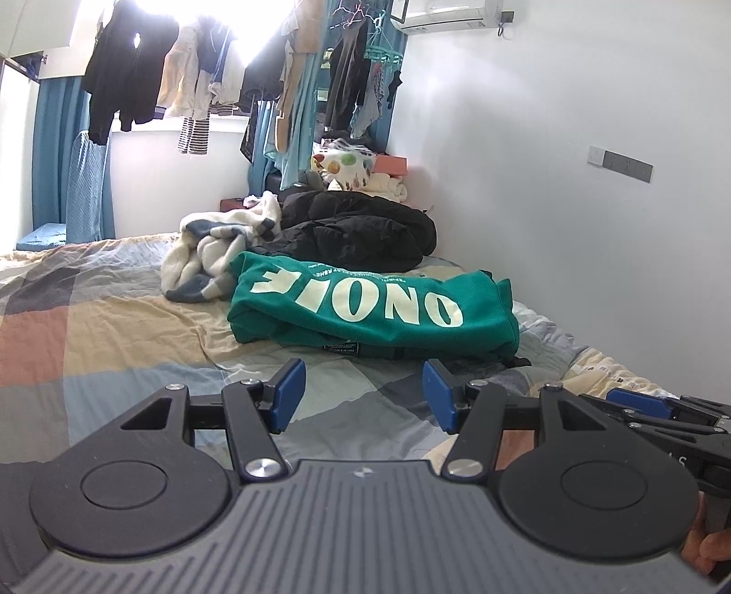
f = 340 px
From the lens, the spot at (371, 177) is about 2.02 meters away.
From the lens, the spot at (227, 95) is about 1.21 meters away.
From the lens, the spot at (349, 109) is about 1.78 meters away.
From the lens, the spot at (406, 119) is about 2.29 meters away.
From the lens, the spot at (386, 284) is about 0.54 meters away.
